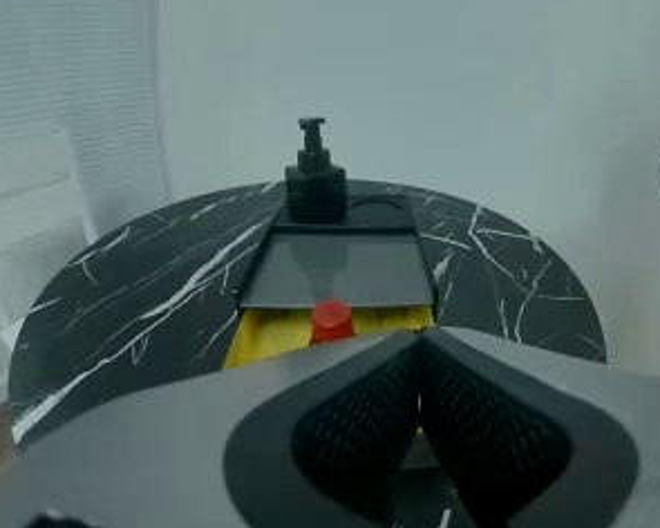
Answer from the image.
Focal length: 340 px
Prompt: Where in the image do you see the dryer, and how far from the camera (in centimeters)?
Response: No dryer in view, so I can't say.

Prompt: how far is it the spot at pixel <318, 135> to the spot at pixel <193, 155>
(Unit: centimeters)
Response: approx 100.7 cm

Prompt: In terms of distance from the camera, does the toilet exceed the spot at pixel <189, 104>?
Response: This photo doesn't show any toilet.

Prompt: Less than 50 cm from the camera: is that where the bottle is?
Response: Yes.

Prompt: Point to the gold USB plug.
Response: There isn't a gold USB plug in this view.

